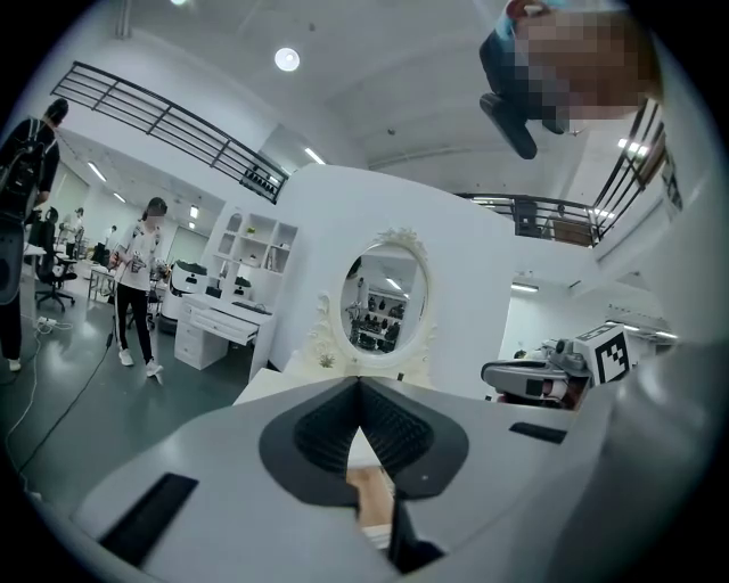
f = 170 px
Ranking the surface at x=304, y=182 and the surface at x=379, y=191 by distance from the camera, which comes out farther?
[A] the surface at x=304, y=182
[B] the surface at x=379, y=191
[A]
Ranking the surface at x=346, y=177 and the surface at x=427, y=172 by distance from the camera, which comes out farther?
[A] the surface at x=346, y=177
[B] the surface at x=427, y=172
[B]
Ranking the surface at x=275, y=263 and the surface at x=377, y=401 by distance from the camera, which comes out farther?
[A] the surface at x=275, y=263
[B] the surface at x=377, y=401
[A]
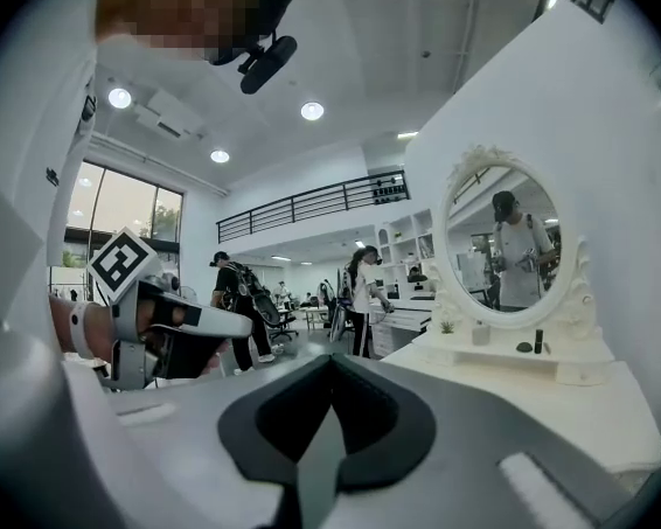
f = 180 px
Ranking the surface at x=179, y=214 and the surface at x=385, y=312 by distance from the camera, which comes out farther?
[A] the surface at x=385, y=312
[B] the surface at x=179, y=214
[B]
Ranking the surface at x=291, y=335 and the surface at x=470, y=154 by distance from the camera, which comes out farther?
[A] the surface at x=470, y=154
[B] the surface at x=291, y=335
[B]
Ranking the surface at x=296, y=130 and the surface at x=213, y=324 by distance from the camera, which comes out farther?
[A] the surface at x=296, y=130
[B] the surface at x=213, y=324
[A]
